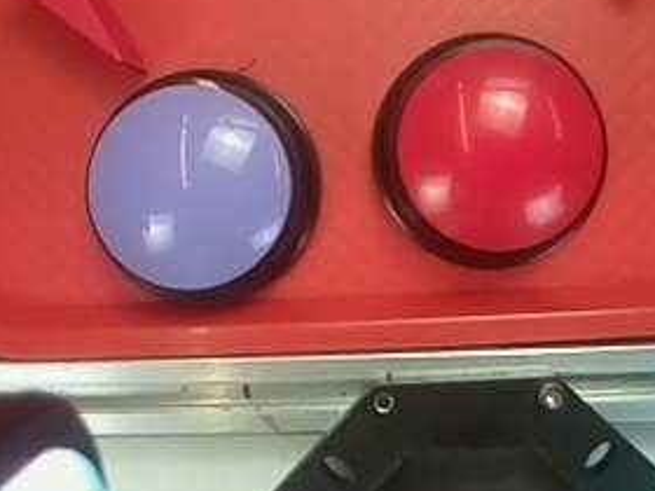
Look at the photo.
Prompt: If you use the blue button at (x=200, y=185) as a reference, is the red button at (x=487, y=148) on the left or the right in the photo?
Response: right

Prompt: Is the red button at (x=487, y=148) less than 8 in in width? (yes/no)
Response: yes

